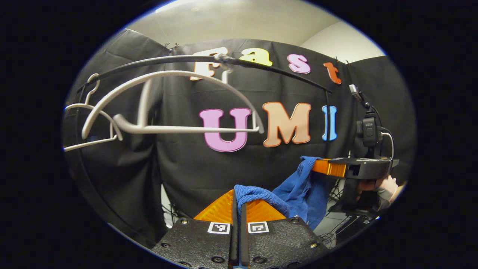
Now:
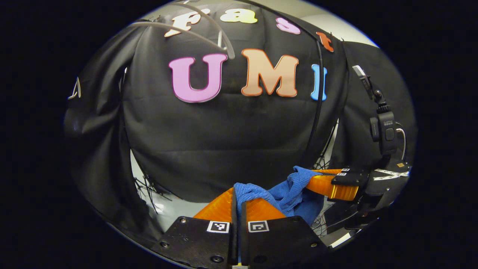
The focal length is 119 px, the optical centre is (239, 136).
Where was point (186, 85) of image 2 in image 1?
[217, 136]
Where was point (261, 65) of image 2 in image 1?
[279, 118]
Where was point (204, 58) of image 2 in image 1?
[231, 112]
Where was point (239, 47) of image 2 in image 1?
[259, 99]
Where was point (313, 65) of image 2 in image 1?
[323, 107]
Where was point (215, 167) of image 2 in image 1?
hidden
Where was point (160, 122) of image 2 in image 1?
[193, 165]
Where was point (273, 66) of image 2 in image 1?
[289, 117]
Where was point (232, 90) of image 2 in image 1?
[255, 142]
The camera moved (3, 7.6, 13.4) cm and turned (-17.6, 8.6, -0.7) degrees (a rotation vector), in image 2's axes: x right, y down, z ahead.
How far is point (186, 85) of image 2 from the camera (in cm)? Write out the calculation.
Same point in image 1: (217, 136)
Lens distortion: too large to triangulate
Depth by eye ≈ 48.8 cm
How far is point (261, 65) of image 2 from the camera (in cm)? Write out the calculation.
Same point in image 1: (279, 118)
Lens distortion: too large to triangulate
Depth by eye ≈ 46.1 cm
